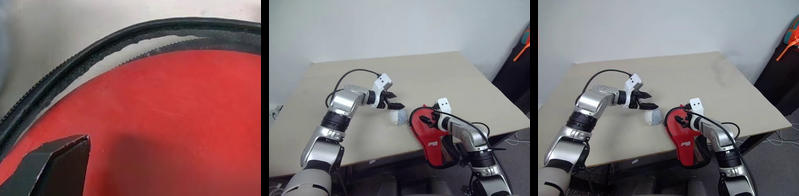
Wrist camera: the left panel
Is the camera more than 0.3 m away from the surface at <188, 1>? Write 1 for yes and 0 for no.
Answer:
0
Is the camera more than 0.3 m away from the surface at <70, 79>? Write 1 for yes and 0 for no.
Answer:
0
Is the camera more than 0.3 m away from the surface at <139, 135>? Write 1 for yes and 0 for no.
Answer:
0
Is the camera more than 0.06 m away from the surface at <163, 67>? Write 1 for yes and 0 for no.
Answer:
1
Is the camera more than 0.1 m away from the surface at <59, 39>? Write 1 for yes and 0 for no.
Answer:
1
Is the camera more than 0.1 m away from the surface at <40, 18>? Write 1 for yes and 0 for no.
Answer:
1
